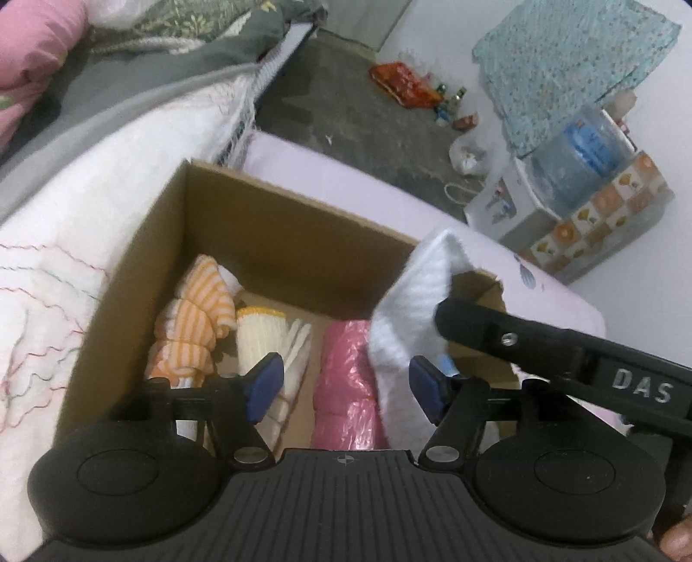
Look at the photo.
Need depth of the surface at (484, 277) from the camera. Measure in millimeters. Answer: 204 millimeters.
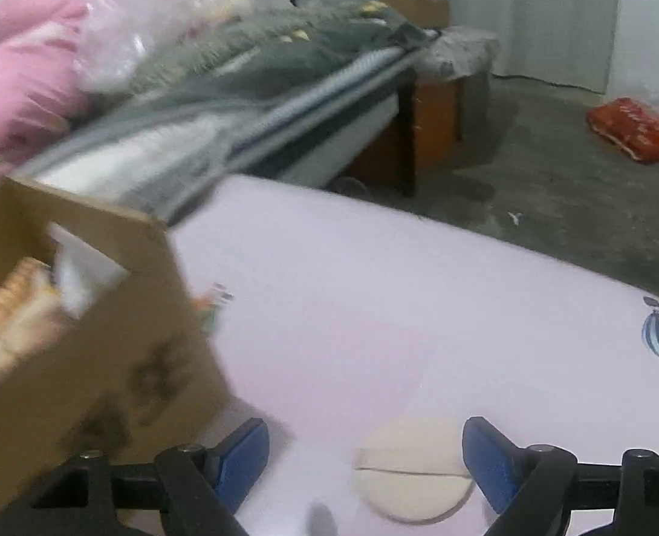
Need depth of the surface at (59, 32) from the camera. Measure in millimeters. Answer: 522 millimeters.
